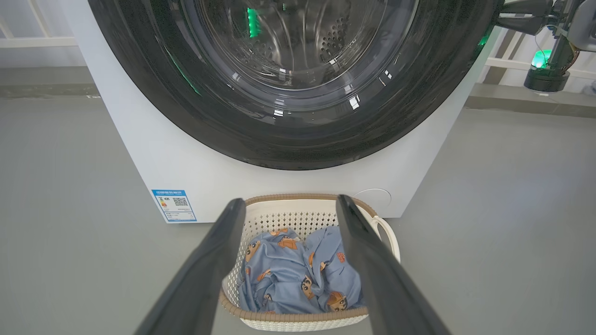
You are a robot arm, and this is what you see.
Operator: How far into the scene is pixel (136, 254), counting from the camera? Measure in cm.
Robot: 49.4
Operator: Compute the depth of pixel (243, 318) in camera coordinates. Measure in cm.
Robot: 29.8
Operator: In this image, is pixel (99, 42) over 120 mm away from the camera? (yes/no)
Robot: yes
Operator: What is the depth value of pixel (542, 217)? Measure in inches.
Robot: 25.5
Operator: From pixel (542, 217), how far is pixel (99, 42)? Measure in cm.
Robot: 109.9
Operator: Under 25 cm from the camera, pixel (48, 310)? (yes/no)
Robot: no
